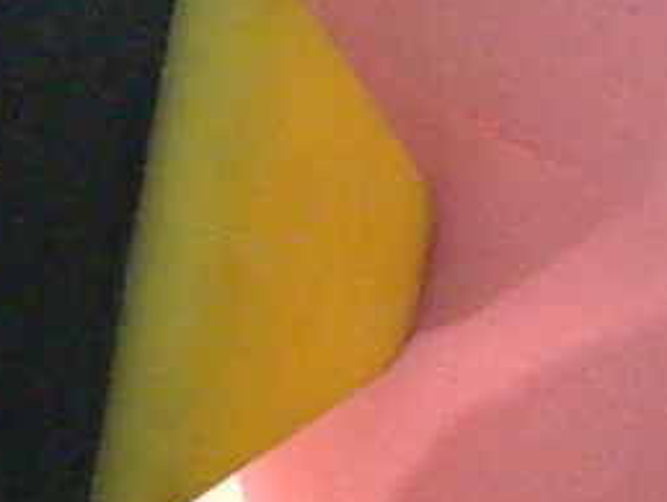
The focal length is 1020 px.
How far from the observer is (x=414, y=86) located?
9.1cm

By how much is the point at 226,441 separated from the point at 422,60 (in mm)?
43

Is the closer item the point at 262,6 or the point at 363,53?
the point at 262,6

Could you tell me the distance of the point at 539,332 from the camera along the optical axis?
0.086 metres

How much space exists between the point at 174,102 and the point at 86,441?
19 mm

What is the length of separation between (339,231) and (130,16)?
2.3 cm

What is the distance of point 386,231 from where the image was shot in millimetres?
78

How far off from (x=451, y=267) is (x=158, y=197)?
1.57 inches

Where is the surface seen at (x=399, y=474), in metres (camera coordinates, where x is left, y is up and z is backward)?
(-0.006, -0.021, -0.093)

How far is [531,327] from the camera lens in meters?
0.087

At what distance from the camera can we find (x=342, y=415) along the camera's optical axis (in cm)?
9.6

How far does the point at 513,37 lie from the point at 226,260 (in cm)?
4.0

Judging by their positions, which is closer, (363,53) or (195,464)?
(195,464)

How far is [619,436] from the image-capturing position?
0.084 metres

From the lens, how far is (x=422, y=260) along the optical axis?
8.7 cm

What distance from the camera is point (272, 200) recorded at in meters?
0.061

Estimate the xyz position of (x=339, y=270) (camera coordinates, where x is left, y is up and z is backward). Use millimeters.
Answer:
(0, -1, -72)

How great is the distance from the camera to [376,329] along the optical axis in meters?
0.080

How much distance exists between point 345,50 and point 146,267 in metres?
0.044

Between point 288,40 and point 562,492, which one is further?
point 562,492

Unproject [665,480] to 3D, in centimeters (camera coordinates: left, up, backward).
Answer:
(-2.6, -1.8, -8.2)
